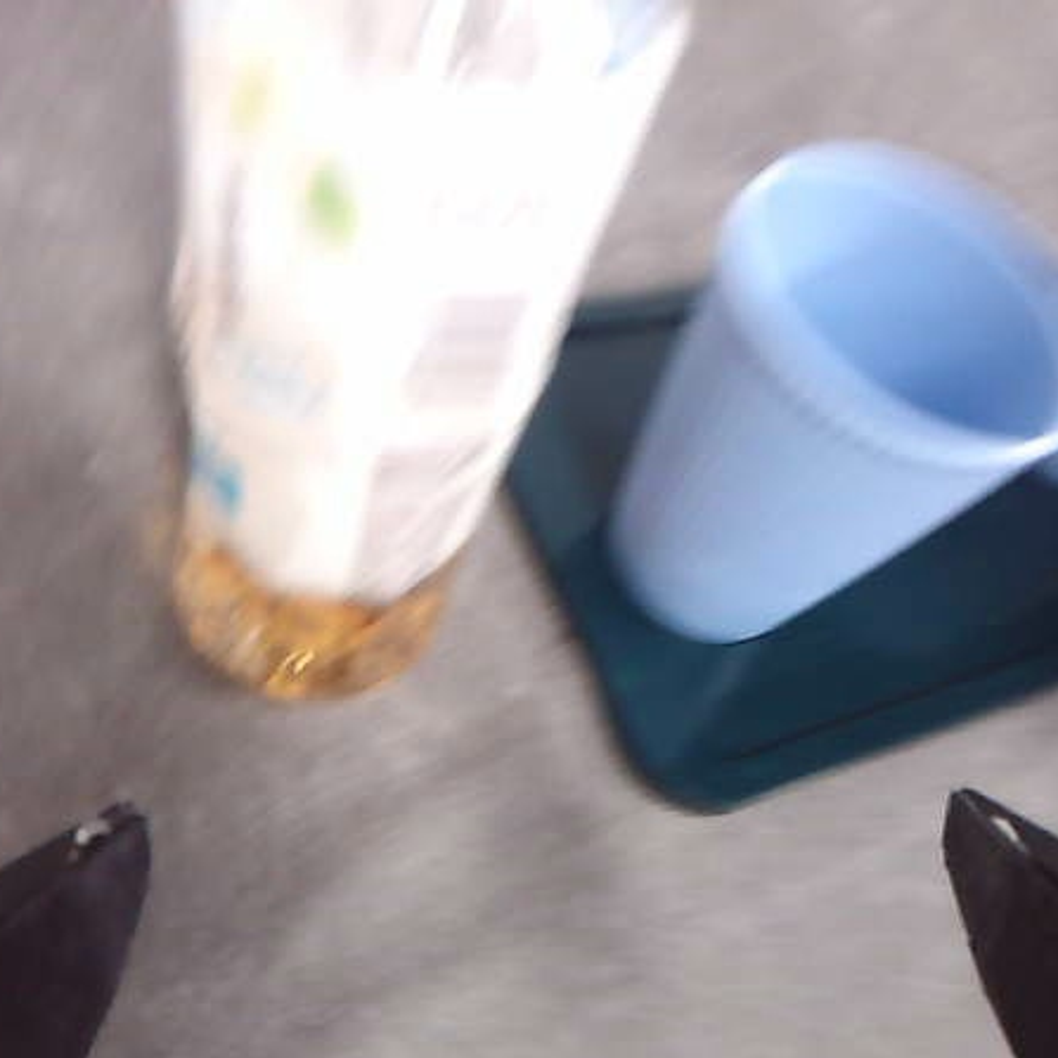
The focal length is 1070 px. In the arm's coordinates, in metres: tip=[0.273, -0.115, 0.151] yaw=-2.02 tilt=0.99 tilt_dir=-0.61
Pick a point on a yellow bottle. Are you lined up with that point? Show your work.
Yellow bottle: at (382, 332)
Spot straight below the gripper: (407, 1055)
Error right in the picture ≈ -0.028 m
Error up in the picture ≈ 0.067 m
Picture right, in the arm's axes = (cos(yaw), sin(yaw)) = (cos(-2.02), sin(-2.02)) = (-0.434, -0.901)
Picture up, in the arm's axes = (-sin(yaw), cos(yaw)) = (0.901, -0.434)
Move = error right × picture right + error up × picture up = -0.028 × (-0.434, -0.901) + 0.067 × (0.901, -0.434) = (0.073, -0.004) m
Goal = tip + move = (0.273, -0.115) + (0.073, -0.004) = (0.346, -0.119) m
Distance to move = √(0.073² + (-0.004)²) = 0.073 m
Lined up (within 0.02 m)? 0.073 ≥ 0.02, so no
